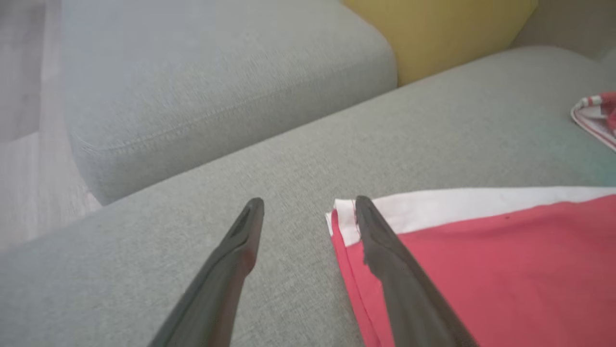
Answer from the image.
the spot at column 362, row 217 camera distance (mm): 92
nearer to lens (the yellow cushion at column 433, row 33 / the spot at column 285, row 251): spot at column 285, row 251
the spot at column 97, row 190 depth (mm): 304
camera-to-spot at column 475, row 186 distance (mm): 203
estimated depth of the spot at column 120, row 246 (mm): 178
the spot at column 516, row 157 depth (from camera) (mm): 223
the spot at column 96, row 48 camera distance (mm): 348
